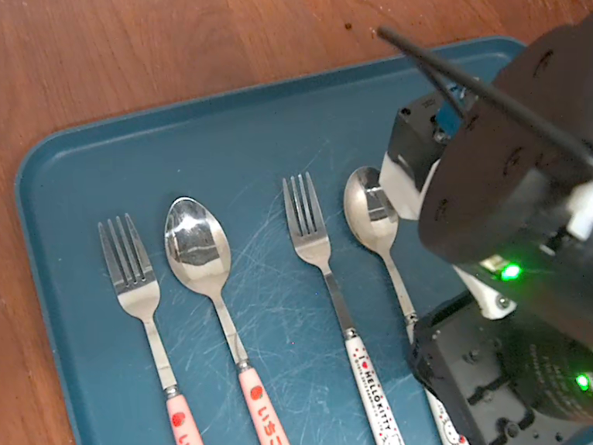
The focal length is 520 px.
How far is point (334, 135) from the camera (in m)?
0.35
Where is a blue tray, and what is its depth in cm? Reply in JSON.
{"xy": [313, 122], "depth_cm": 35.3}
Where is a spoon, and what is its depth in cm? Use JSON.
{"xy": [195, 239], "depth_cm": 29.8}
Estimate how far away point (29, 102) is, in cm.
32.4
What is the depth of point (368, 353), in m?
0.32
